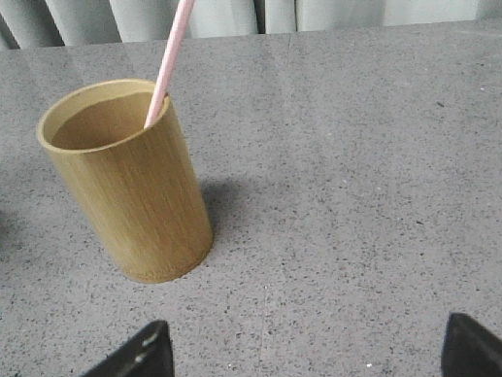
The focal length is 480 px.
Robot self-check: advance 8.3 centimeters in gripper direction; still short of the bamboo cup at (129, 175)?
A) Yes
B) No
A) Yes
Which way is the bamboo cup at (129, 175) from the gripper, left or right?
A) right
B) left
B) left
